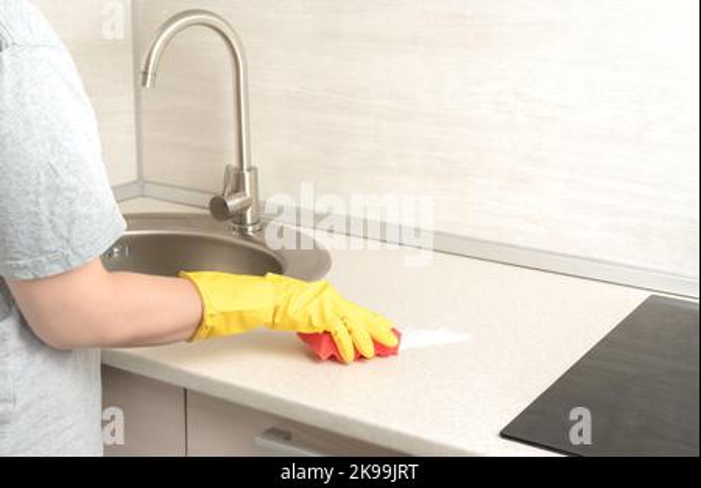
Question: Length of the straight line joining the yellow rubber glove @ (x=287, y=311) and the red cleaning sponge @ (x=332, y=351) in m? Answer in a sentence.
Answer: They're about 0.07 m apart.

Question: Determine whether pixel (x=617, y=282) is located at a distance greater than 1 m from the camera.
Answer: yes

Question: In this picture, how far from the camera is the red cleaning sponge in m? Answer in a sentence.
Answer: It's 1.86 m away.

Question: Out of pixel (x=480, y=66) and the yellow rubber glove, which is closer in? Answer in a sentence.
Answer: The yellow rubber glove is in front.

